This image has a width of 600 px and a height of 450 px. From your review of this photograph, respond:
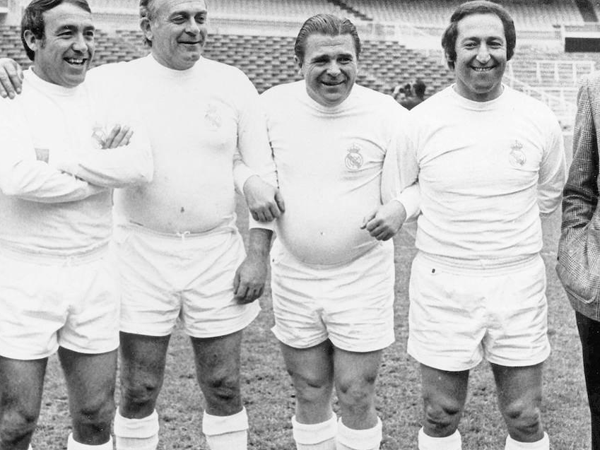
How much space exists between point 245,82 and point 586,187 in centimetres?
159

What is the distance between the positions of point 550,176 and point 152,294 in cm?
181

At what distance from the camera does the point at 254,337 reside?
7.70 meters

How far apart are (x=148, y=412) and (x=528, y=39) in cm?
3587

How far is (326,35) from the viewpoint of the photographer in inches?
157

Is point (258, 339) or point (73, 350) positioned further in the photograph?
point (258, 339)

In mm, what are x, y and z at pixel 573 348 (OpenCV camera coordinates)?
(2189, 990, 7325)

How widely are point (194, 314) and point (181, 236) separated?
354 mm

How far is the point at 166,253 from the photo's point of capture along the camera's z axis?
13.4ft

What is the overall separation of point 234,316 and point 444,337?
0.96 metres

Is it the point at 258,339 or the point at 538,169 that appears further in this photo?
the point at 258,339

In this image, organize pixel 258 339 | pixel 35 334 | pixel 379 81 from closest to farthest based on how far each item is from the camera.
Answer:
pixel 35 334 < pixel 258 339 < pixel 379 81

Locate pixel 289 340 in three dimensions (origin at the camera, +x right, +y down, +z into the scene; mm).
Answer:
(-48, 532, 4214)

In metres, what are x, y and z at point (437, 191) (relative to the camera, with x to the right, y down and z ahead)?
(0.57, -0.14, 3.87)

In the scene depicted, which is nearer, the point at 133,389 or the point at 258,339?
the point at 133,389

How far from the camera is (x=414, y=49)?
114 ft

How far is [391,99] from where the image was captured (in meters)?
4.25

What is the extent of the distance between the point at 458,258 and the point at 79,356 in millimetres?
1625

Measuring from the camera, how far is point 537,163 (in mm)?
3857

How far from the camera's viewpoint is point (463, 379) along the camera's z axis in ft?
12.7

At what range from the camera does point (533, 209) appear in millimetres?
3904

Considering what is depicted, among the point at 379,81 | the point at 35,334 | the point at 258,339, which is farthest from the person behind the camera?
the point at 379,81

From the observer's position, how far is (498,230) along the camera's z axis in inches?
149
